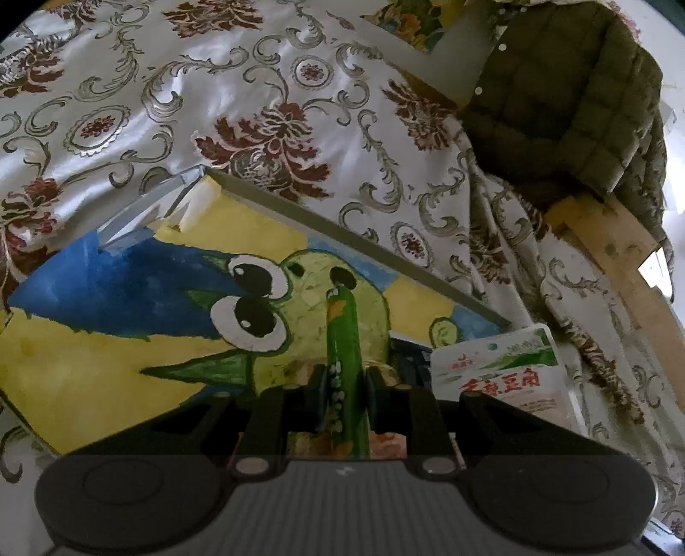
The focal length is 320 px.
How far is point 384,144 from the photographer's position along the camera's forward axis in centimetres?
42.7

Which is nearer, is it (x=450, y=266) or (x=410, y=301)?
(x=410, y=301)

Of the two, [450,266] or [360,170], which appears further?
[360,170]

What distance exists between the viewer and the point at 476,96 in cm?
60.7

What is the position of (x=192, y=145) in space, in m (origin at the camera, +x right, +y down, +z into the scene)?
(-0.165, -0.162, 0.284)

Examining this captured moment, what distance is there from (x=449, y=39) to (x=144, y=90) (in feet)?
2.95

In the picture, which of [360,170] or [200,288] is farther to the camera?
[360,170]

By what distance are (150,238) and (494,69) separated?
78.2cm

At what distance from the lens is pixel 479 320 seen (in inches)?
12.29

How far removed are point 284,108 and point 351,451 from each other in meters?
0.40

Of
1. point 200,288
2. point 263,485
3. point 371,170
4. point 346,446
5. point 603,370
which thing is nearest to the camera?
point 263,485

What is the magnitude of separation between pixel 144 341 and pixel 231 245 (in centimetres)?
11.4

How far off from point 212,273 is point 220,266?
0.01 metres

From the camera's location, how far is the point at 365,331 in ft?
0.83

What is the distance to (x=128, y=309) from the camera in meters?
0.17

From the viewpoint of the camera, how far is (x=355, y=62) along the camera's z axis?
0.43 metres

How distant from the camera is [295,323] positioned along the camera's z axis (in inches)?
8.98

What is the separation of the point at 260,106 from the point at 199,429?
389 millimetres

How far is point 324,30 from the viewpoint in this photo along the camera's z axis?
406mm

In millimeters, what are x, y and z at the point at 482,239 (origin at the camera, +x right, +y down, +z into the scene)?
(211, -88, 455)

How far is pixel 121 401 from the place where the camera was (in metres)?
0.13

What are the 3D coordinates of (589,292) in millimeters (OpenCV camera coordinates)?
(373, -6, 383)

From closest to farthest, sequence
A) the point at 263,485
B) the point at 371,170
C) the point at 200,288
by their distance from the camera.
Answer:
1. the point at 263,485
2. the point at 200,288
3. the point at 371,170
